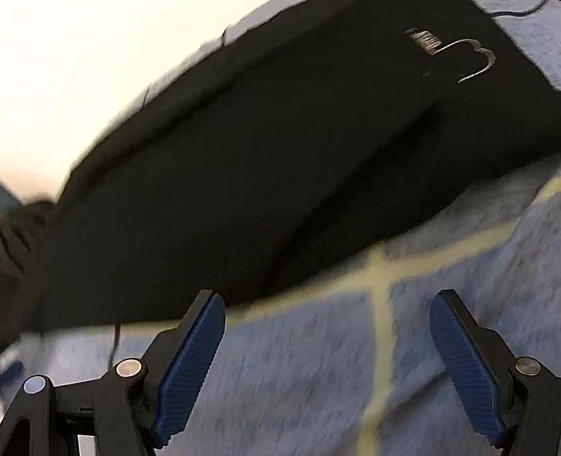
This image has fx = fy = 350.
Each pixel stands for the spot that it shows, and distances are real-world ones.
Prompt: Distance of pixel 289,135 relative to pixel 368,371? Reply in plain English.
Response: Roughly 13.5 cm.

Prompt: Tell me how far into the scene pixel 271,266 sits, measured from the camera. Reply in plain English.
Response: It's 16.2 cm away.

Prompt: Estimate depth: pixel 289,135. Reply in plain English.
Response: It's about 19.9 cm away.

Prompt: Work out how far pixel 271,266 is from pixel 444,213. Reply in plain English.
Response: Approximately 7.9 cm.

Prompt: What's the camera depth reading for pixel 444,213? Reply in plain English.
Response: Approximately 13.5 cm.

